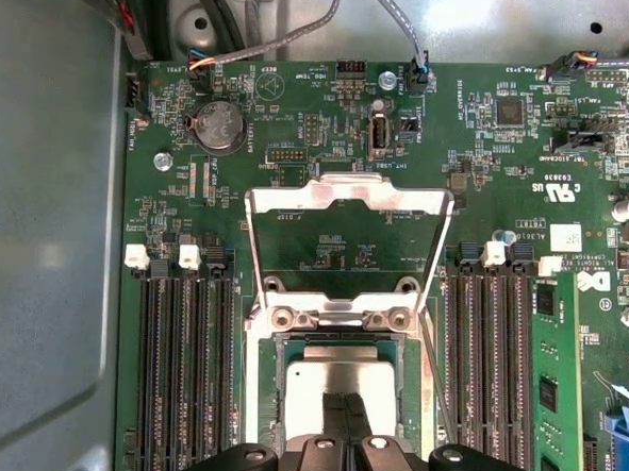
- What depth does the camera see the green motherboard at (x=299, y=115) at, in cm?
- 17.9 cm
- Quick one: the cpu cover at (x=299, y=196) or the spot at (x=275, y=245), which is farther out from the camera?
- The spot at (x=275, y=245)
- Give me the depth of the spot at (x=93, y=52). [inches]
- 6.2 in
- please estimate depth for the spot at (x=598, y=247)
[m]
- 0.173 m
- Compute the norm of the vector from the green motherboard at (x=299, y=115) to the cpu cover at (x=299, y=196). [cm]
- 6.8 cm
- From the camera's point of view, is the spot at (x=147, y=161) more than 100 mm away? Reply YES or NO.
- YES
